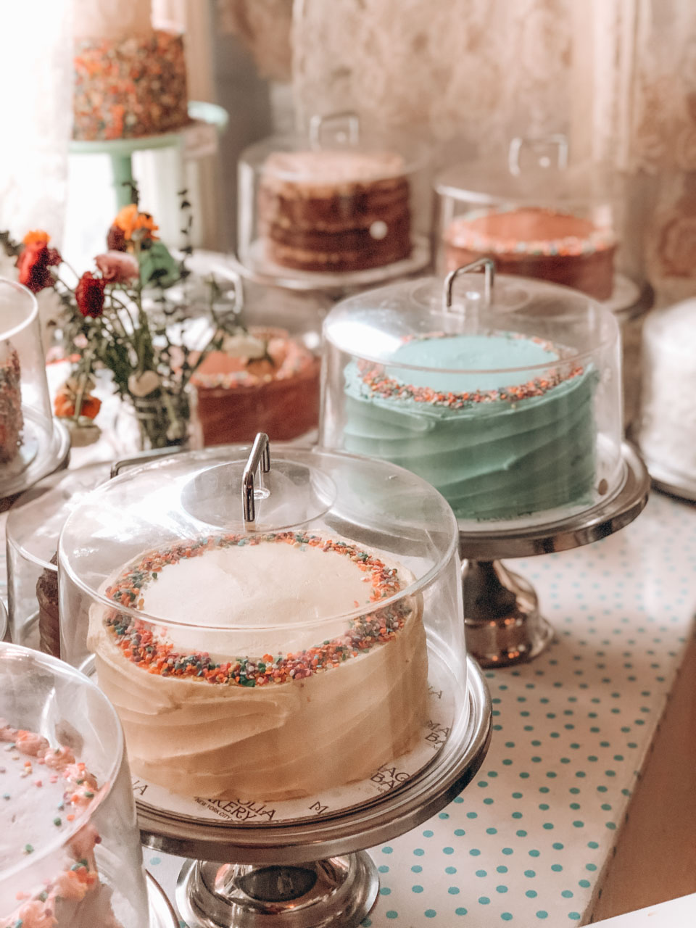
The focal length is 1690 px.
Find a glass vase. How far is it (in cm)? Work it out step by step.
Position in the image: (166, 420)
Opposite edges: (133, 412), (199, 430)
Size in pixels = sqrt((199 - 133)^2 + (430 - 412)^2) = 68 px
True size: about 6.7 cm
Depth = focal length * true size / size in pixels = 1690 * 6.7 / 68 = 166.5 cm
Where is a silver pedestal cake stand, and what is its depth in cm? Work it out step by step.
Position in the image: (511, 593)
Opposite edges: (467, 647), (641, 460)
Size in pixels = sqrt((641 - 467)^2 + (647 - 460)^2) = 255 px
True size: about 25.8 cm
Depth = focal length * true size / size in pixels = 1690 * 25.8 / 255 = 171.0 cm
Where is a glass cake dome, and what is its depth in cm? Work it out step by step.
Position in the image: (267, 622)
Opposite edges: (59, 560), (465, 678)
Size in pixels = sqrt((465 - 59)^2 + (678 - 560)^2) = 423 px
True size: about 31.9 cm
Depth = focal length * true size / size in pixels = 1690 * 31.9 / 423 = 127.4 cm
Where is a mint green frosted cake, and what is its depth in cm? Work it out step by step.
Position in the image: (480, 421)
Opposite edges: (346, 388), (595, 449)
Size in pixels = sqrt((595 - 346)^2 + (449 - 388)^2) = 256 px
True size: about 23.6 cm
Depth = focal length * true size / size in pixels = 1690 * 23.6 / 256 = 155.8 cm
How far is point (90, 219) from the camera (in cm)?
223.3
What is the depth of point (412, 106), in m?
2.327
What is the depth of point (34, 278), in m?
1.471
